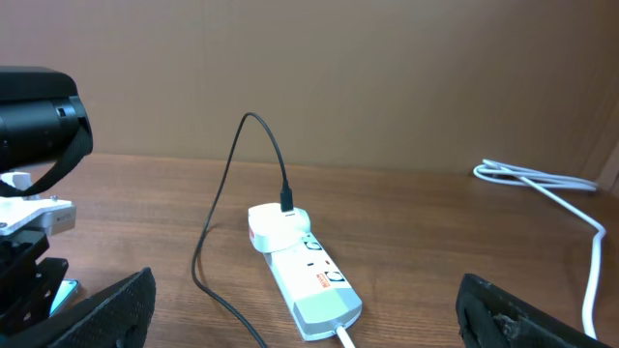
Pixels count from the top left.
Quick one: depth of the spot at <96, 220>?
43.9 centimetres
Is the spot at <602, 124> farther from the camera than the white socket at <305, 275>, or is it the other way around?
the spot at <602, 124>
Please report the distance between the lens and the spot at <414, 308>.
32.3 centimetres
